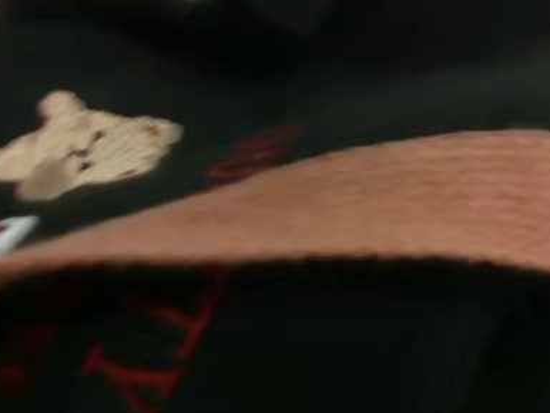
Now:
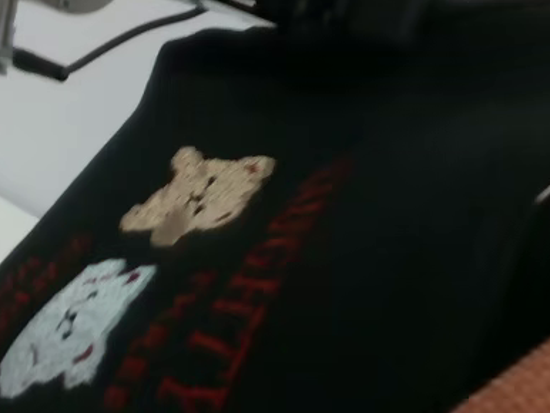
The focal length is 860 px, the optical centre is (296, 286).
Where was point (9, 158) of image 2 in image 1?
out of view
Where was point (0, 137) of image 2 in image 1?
out of view
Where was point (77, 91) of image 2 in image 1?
out of view
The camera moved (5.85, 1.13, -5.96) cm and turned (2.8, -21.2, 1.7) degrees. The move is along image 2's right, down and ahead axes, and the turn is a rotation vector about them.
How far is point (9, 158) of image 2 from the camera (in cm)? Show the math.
Same point in image 1: out of view, so can't triangulate
Depth: about 78.9 cm
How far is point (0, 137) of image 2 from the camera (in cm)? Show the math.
Same point in image 1: out of view, so can't triangulate
Depth: about 77.8 cm
